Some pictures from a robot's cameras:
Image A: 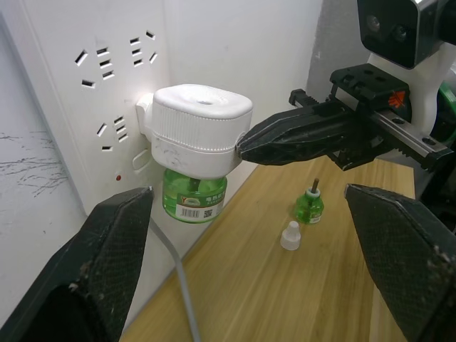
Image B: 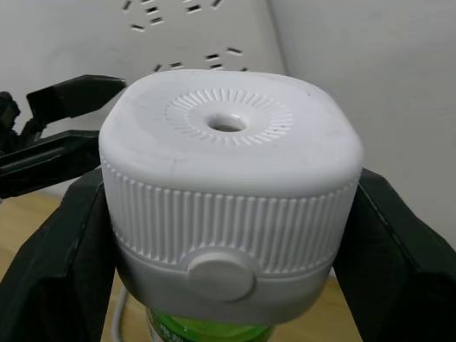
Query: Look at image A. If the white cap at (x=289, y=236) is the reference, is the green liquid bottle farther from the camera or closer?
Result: closer
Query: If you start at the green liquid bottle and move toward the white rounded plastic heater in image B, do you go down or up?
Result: up
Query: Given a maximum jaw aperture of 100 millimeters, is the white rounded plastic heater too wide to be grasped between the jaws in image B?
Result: no
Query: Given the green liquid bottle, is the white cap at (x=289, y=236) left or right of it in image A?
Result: right
